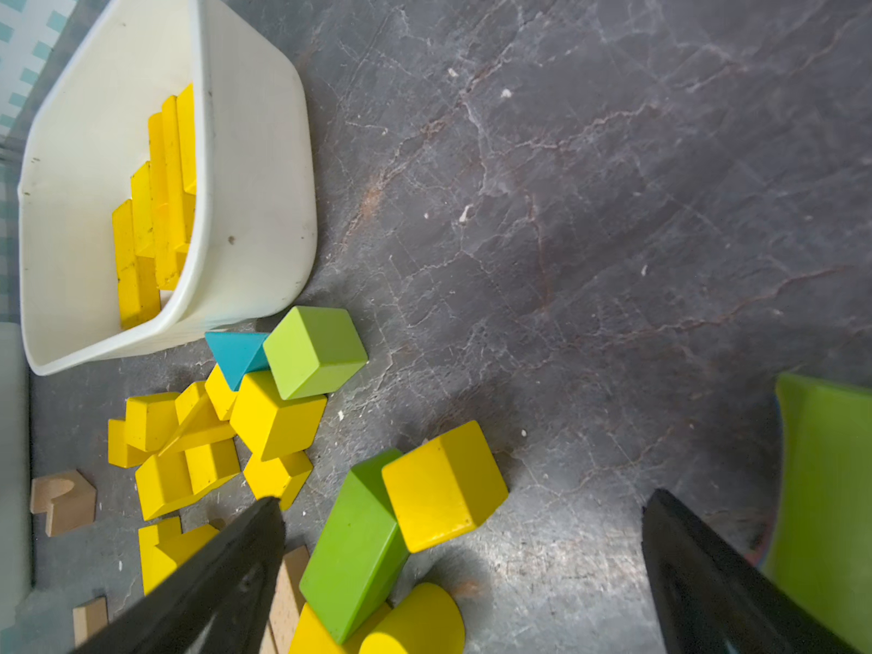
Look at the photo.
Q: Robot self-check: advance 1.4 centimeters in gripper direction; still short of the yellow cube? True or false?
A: True.
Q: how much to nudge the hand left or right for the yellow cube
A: Left by 0.5 centimeters.
